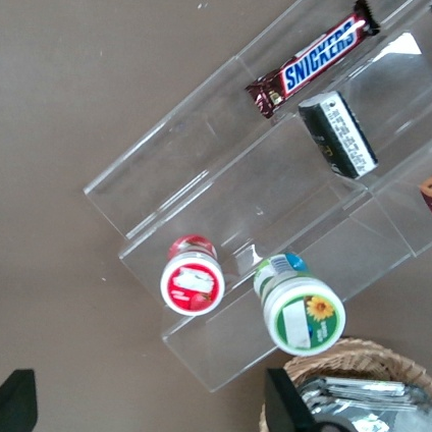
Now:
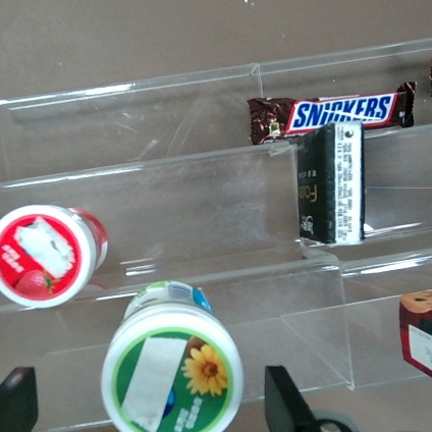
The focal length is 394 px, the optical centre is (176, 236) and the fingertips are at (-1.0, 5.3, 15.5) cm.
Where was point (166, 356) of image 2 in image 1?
[296, 312]
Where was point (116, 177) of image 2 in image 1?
[194, 204]
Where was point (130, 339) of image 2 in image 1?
[275, 314]
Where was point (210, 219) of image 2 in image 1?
[268, 194]
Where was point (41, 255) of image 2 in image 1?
[194, 285]
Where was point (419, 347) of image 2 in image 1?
out of view
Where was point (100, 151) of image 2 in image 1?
[166, 182]
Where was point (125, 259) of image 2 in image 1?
[231, 250]
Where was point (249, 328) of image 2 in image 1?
[330, 256]
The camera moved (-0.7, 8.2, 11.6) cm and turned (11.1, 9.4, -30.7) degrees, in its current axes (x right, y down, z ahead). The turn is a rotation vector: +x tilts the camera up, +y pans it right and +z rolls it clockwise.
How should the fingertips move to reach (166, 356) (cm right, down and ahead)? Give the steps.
Match in image 1: (296, 312)
Lens distortion: small
Corrected for the turn = (296, 312) rotated by (-11.1, -9.4, 30.7) degrees = (159, 426)
Parallax in y = 426 - 356 = 70 px
Pixels from centre = 426 - 236 = 190 px
Depth = (focal length × move down - pixels from centre × move ahead) / parallax = (394 × 8.2 - 190 × 11.6) / 70 = (3230.8 - 2204) / 70 = 1026.8 / 70 = 14.7 cm
Right of the camera = (x - centre x) × depth / focal length = (166 - 176) × 14.7 / 394 = -0.4 cm
Down from the camera = (y - centre y) × depth / focal length = (356 - 236) × 14.7 / 394 = 4.5 cm
Offset = (right, down, depth) - fingertips = (-0.4, 4.5, 14.7) - (-1.0, 5.3, 15.5) = (0.6, -0.8, -0.8) cm
If I closed now, would that point be between the fingertips? yes
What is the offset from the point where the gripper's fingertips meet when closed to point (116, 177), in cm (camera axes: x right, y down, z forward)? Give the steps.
Match in image 1: (194, 204)
Lens distortion: small
Corrected for the turn = (194, 204) rotated by (-11.1, -9.4, 30.7) degrees = (126, 274)
Parallax in y = 274 - 177 = 97 px
Pixels from centre = 274 - 236 = 38 px
Depth = (focal length × move down - pixels from centre × move ahead) / parallax = (394 × 8.2 - 38 × 11.6) / 97 = (3230.8 - 440.8) / 97 = 2790 / 97 = 28.8 cm
Right of the camera = (x - centre x) × depth / focal length = (116 - 176) × 28.8 / 394 = -4.4 cm
Down from the camera = (y - centre y) × depth / focal length = (177 - 236) × 28.8 / 394 = -4.3 cm
Offset = (right, down, depth) - fingertips = (-4.4, -4.3, 28.8) - (-1.0, 5.3, 15.5) = (-3.4, -9.6, 13.3) cm
If I closed now, would that point be between the fingertips? no
